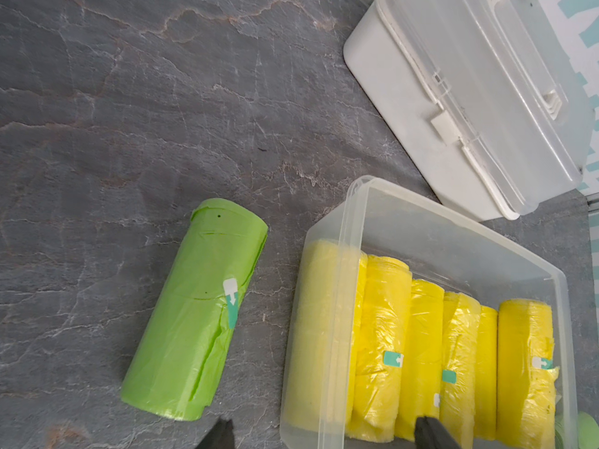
- distance from the slim yellow roll at pixel <528, 371> to the storage box at pixel <426, 238>, in cm? Tell me briefly.
- Best guess: 16.3 cm.
- To pick up the green roll at pixel <176, 367>, how wide is it across, in cm? Answer in a sentence.
- My estimate is 4.7 cm.
